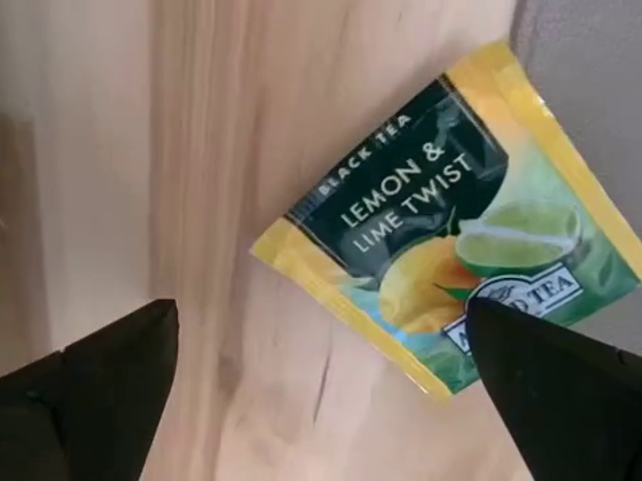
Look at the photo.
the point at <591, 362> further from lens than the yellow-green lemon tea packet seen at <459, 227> No.
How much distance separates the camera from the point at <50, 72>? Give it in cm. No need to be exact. Its depth is about 8 cm.
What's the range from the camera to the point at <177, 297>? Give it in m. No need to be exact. Its depth is about 0.11 m.
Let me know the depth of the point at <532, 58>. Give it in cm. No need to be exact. About 9 cm.
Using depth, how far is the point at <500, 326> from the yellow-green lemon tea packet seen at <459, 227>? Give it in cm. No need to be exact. Approximately 2 cm.
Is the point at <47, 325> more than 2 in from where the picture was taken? Yes.
